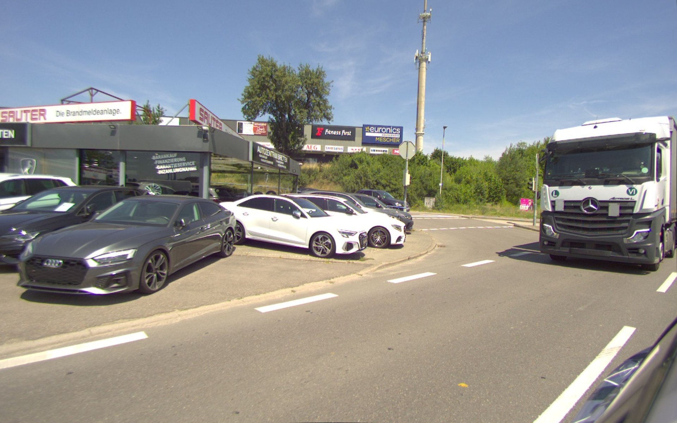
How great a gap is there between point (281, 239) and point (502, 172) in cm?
4814

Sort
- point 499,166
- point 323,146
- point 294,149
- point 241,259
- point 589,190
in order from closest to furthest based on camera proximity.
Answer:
point 241,259 → point 589,190 → point 294,149 → point 499,166 → point 323,146

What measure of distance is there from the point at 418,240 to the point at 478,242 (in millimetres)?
3145

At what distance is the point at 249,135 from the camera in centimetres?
5849

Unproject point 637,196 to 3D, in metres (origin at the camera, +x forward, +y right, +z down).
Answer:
(8.15, 7.06, -0.25)

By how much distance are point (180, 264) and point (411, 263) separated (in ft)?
18.5

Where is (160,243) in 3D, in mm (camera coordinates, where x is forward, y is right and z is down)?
(5594, -2767, 546)

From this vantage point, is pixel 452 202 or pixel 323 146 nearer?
pixel 452 202

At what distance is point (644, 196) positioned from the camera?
808 cm

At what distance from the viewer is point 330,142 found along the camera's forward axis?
195ft

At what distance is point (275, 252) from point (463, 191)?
3467 centimetres

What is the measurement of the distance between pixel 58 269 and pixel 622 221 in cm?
1123

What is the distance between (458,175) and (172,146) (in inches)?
1638

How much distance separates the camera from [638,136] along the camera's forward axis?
27.4 ft

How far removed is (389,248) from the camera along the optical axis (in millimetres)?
11136

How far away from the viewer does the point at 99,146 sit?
11.1m

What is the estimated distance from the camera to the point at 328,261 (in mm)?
8570

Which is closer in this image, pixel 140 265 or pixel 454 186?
pixel 140 265

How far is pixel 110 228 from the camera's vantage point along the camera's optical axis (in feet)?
18.2

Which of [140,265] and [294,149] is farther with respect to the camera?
[294,149]

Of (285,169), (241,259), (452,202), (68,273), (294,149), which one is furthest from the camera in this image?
(294,149)

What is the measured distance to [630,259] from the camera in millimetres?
8318

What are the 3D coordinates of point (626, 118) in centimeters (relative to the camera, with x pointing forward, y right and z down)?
(953, 795, -232)
